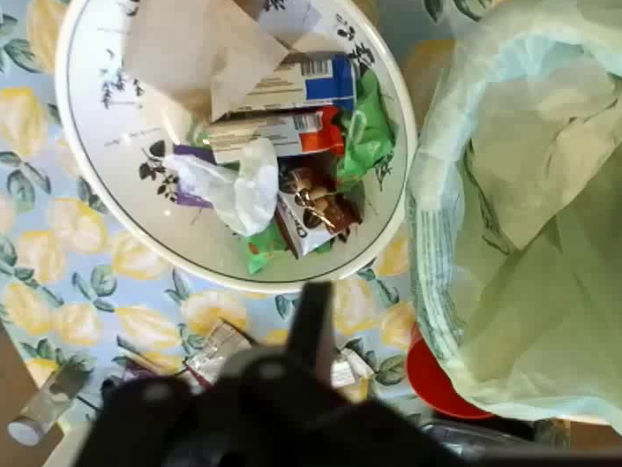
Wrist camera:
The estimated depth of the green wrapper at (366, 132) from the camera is 54.9 centimeters.
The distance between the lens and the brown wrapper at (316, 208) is 60.3 centimeters.
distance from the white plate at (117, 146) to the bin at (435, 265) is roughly 37.7 centimeters
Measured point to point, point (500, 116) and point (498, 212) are 7.5 centimeters apart.
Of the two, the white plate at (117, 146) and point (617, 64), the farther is the white plate at (117, 146).
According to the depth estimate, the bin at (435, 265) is 40.4 centimeters from the camera.
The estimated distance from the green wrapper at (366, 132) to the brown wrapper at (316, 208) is 9.3 centimeters.
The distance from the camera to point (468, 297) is 43.6 centimeters.
